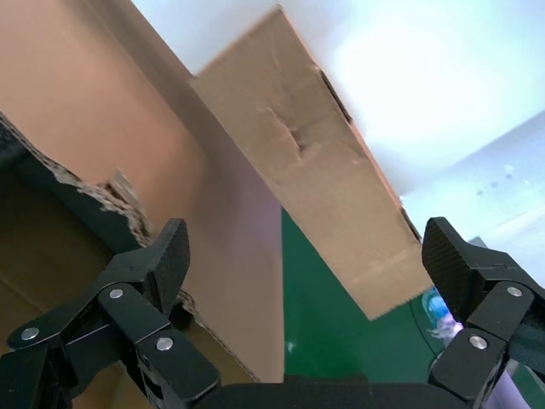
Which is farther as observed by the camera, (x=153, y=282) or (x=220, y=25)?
(x=220, y=25)

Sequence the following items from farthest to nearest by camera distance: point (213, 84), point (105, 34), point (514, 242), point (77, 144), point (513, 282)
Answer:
point (514, 242) > point (105, 34) > point (77, 144) > point (213, 84) > point (513, 282)

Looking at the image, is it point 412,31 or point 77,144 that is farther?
point 412,31

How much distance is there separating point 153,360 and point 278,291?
392 millimetres

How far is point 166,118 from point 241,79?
0.258m

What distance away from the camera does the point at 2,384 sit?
0.252 ft

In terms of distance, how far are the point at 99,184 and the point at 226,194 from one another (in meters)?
0.219

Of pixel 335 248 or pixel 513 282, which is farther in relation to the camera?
pixel 335 248

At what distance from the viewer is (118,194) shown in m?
0.253

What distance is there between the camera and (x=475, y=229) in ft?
2.985

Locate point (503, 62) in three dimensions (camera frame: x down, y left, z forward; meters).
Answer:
(-0.149, -0.242, 0.384)

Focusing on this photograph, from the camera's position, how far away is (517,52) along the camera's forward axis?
379mm

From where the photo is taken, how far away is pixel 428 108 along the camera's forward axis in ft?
1.340

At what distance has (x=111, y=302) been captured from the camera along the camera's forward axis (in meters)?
0.102

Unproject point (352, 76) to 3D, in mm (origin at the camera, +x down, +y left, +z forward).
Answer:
(-136, -85, 394)

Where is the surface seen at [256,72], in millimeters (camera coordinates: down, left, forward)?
(-58, 7, 163)

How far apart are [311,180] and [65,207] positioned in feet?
1.810

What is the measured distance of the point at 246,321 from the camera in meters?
0.351

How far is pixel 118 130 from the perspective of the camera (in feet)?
0.989

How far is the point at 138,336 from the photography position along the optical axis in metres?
0.088

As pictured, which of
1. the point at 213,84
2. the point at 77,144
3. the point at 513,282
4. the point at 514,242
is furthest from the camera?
the point at 514,242

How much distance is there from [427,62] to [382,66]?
0.151 ft

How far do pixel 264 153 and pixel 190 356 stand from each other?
11.4 cm
